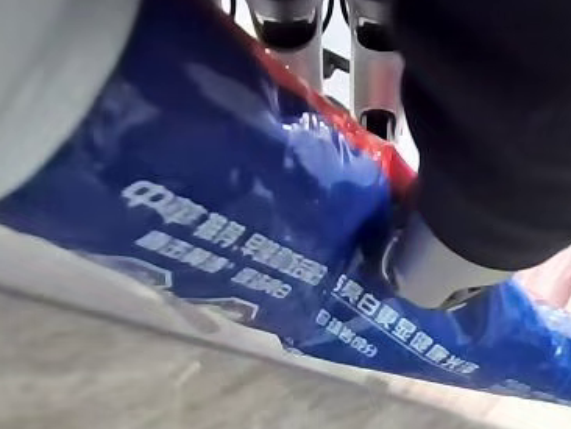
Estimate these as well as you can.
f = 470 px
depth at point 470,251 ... 3 inches
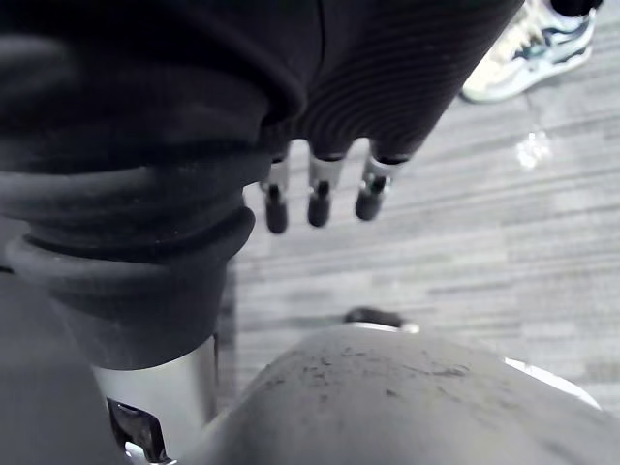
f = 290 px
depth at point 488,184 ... 21 inches
